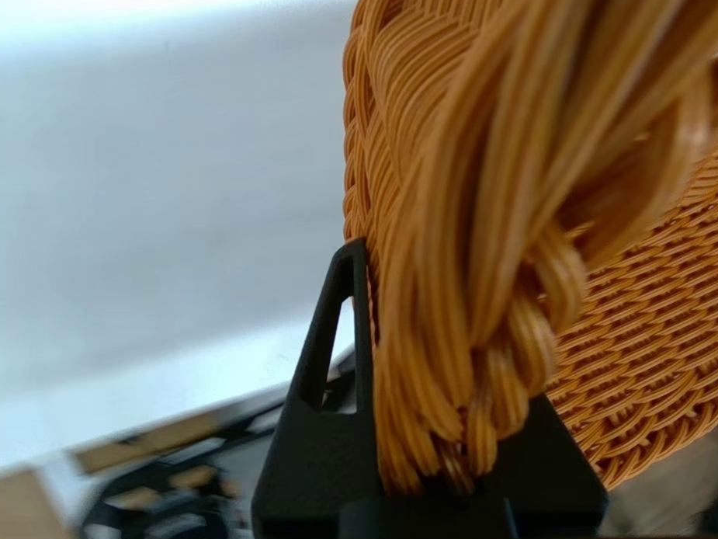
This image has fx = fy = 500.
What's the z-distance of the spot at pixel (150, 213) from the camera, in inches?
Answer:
11.9 inches.
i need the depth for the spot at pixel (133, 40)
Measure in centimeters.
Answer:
26.1 centimeters.
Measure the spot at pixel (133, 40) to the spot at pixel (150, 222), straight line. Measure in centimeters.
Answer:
10.1 centimeters.
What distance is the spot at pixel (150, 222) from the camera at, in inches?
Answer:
12.0 inches.
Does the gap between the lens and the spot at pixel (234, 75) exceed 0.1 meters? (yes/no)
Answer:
Yes.
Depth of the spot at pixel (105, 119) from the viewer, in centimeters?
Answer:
27.2 centimeters.
